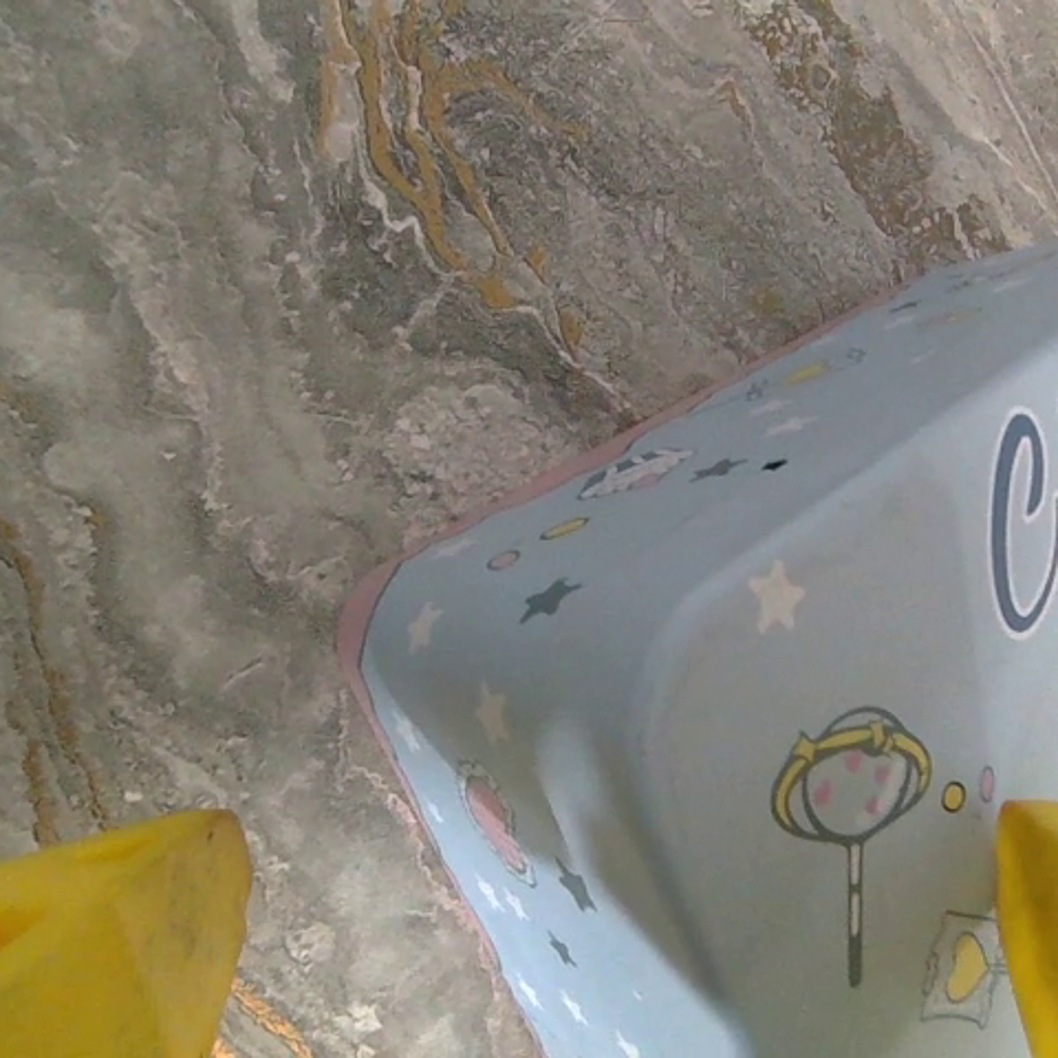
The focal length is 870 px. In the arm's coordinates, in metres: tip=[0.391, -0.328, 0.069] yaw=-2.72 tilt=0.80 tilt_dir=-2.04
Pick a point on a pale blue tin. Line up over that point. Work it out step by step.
Pale blue tin: at (873, 571)
Spot straight below the gripper: (599, 849)
Gap right in the picture ≈ 0.012 m
Gap up in the picture ≈ 0.030 m
Picture right, in the arm's axes = (cos(yaw), sin(yaw)) = (cos(-2.72), sin(-2.72)) = (-0.912, -0.409)
Picture up, in the arm's axes = (-sin(yaw), cos(yaw)) = (0.409, -0.912)
Move = gap right × picture right + gap up × picture up = 0.012 × (-0.912, -0.409) + 0.030 × (0.409, -0.912) = (0.001, -0.032) m
Target = tip + move = (0.391, -0.328) + (0.001, -0.032) = (0.392, -0.360) m
Length of the move = √(0.001² + (-0.032)²) = 0.032 m
Already lined up (within 0.02 m)? 0.032 ≥ 0.02, so no
